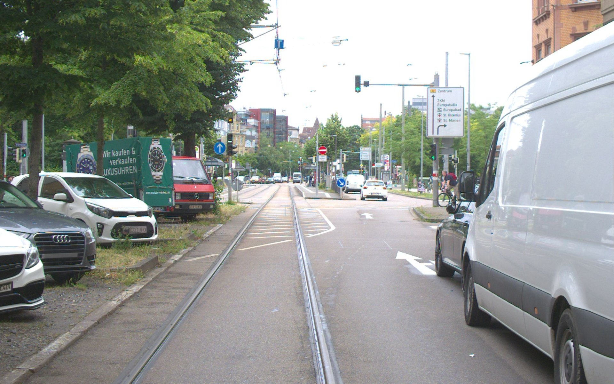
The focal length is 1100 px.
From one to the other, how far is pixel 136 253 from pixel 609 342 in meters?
12.4

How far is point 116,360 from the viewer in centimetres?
890

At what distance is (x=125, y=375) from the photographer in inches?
331

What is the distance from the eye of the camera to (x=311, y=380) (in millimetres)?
8102

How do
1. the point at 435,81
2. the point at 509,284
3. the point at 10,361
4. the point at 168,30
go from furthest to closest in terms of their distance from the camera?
1. the point at 435,81
2. the point at 168,30
3. the point at 509,284
4. the point at 10,361

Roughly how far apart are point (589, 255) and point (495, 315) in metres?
3.83

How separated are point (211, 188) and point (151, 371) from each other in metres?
23.0

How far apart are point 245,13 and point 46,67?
35.2 ft

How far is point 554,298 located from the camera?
7.47 metres

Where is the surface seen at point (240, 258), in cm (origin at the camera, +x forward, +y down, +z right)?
(2002, 127, -117)

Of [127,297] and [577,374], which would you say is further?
[127,297]

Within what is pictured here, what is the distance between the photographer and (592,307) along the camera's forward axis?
647cm

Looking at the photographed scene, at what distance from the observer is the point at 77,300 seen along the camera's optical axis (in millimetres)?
12670

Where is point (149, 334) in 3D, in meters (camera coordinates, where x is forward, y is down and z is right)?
(10.41, 1.38, -1.48)

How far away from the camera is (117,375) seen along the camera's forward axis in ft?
27.6

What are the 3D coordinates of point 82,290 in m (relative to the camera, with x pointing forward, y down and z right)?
(13.52, 1.25, -2.75)

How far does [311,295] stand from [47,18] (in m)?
6.75

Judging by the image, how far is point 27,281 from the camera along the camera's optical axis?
1062 centimetres

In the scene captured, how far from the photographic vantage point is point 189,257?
19.6 m

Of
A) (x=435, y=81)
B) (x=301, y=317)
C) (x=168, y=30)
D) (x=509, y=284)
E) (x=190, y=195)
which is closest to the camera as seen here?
(x=509, y=284)

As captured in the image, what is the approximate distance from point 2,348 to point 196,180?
2190cm

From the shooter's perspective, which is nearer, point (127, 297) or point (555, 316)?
point (555, 316)
